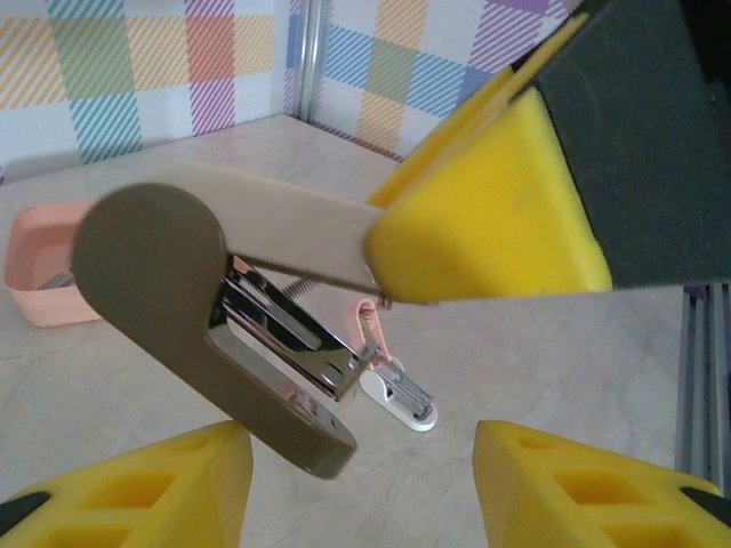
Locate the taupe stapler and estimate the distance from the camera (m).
x=160, y=257, 0.076 m
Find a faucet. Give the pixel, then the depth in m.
This photo doesn't show any faucet.
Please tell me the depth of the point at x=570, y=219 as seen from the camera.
Relative to the camera, the point at x=570, y=219 sits at a depth of 0.068 m.
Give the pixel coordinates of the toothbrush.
I can't answer that: there isn't a toothbrush in the photo.
